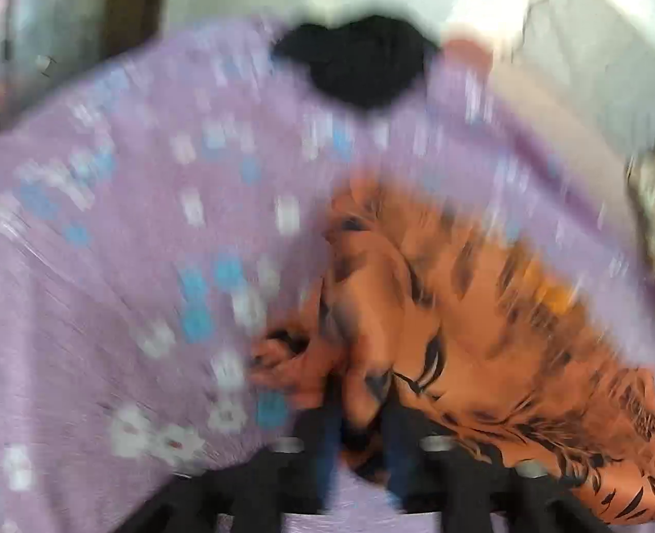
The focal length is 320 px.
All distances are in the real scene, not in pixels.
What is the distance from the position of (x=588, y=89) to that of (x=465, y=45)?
1.021 feet

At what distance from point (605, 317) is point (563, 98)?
19.93 inches

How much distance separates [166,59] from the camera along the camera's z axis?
16.06 inches

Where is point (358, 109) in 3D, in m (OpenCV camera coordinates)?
(0.039, -0.225, 0.413)

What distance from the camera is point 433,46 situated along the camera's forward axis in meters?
0.488

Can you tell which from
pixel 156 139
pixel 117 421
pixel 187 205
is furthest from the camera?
pixel 156 139

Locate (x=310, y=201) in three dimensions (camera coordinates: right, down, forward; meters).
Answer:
(-0.015, -0.056, 0.268)

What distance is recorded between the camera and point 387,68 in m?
0.455

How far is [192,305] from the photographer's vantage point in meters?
0.174

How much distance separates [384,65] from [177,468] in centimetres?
57.9

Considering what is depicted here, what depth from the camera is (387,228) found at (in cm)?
22.0

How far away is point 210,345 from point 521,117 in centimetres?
61.3

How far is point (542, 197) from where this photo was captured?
477mm

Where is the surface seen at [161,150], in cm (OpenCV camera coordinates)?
(-16.0, -11.4, 25.9)

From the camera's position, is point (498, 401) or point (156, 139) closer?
point (498, 401)

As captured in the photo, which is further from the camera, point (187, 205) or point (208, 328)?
point (187, 205)

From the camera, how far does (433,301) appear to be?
18.5 cm

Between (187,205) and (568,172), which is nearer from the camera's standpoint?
(187,205)

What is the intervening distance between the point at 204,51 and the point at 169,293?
0.510 m

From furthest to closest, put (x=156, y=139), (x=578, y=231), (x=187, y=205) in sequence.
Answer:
1. (x=578, y=231)
2. (x=156, y=139)
3. (x=187, y=205)

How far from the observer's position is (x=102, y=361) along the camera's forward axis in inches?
5.29

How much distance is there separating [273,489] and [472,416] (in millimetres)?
136

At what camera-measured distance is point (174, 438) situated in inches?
4.88
